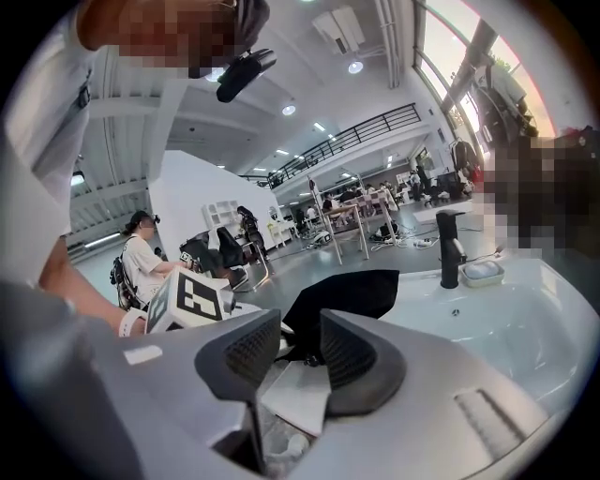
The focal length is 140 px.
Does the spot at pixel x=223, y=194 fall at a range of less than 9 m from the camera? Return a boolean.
True
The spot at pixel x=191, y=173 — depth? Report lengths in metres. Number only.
2.9
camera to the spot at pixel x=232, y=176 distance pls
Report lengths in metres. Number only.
4.0
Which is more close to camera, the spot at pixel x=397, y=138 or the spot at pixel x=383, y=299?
spot at pixel x=383, y=299
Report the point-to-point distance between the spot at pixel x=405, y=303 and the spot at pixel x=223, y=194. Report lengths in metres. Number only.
4.4
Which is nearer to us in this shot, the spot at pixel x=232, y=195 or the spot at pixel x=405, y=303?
spot at pixel x=405, y=303
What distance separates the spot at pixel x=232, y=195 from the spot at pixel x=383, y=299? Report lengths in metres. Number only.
4.4
